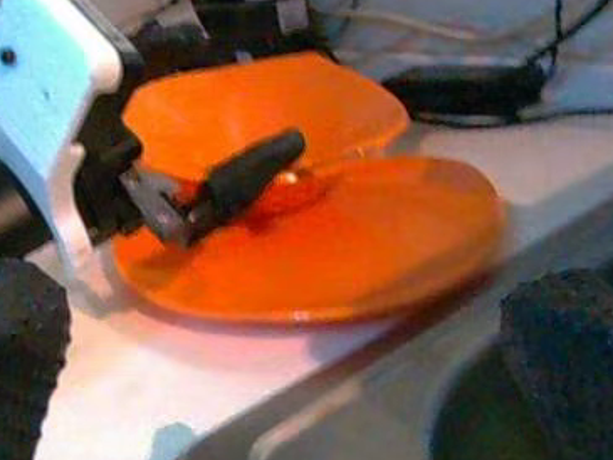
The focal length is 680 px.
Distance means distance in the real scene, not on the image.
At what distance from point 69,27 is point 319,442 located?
0.541 ft

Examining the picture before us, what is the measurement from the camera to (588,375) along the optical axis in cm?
8.4

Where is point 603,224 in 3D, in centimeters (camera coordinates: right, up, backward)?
(16.3, 0.3, -38.9)

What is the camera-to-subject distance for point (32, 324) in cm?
8.4

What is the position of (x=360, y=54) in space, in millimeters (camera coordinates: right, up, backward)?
(56, 190, -740)

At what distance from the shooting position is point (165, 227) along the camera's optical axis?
26.2cm

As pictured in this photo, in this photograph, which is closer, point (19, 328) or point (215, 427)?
point (19, 328)

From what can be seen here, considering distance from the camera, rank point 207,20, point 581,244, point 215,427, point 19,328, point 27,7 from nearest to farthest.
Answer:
point 19,328
point 27,7
point 215,427
point 581,244
point 207,20

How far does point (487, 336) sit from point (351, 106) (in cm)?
21.3

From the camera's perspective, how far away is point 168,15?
28.84 inches

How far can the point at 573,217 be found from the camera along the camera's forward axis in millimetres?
402

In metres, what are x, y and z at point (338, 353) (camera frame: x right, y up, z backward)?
(0.013, -0.053, -0.294)

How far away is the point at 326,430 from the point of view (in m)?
0.25

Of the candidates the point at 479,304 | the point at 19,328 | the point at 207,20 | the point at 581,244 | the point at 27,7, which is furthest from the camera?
the point at 207,20

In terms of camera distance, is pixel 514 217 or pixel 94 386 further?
pixel 514 217

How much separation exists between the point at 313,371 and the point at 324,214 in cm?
15.5

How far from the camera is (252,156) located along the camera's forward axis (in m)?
0.29

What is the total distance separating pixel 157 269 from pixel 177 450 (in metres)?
0.14

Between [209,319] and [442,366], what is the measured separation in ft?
0.38

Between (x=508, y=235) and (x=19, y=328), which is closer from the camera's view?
(x=19, y=328)

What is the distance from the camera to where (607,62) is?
1.797 feet

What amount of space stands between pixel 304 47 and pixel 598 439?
0.70m

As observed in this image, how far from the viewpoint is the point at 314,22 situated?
758mm
